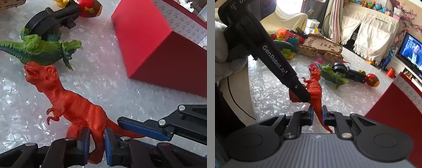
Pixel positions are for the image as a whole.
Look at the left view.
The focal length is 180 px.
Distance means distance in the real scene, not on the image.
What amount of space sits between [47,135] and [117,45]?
8.54 inches

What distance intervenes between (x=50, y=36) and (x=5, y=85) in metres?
0.083

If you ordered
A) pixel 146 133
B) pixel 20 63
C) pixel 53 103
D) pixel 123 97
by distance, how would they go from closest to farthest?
pixel 53 103 < pixel 146 133 < pixel 20 63 < pixel 123 97

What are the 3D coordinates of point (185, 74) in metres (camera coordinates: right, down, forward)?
(0.147, -0.017, 0.299)

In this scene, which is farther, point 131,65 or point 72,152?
point 131,65

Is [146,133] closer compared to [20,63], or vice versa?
[146,133]

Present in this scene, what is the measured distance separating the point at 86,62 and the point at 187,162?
21.8 cm

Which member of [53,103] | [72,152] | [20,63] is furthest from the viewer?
[20,63]

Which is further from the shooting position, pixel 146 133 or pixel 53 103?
pixel 146 133

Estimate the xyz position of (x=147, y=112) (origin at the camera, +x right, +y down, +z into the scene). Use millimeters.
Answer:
(68, 44, 267)

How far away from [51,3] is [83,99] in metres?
0.256

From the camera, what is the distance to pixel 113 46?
32.4cm

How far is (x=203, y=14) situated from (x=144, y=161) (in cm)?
431.9

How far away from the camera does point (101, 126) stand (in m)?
0.145

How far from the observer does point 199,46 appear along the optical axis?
0.237 metres

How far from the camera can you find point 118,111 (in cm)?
24.0

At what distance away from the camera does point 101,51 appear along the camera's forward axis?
0.299 meters

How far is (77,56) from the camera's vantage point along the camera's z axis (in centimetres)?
26.5

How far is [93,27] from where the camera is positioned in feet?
1.091

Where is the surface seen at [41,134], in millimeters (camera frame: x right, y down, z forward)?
(-64, 53, 175)

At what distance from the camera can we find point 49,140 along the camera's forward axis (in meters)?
0.174

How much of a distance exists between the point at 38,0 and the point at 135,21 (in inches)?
7.52

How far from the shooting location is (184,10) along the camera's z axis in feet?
1.236
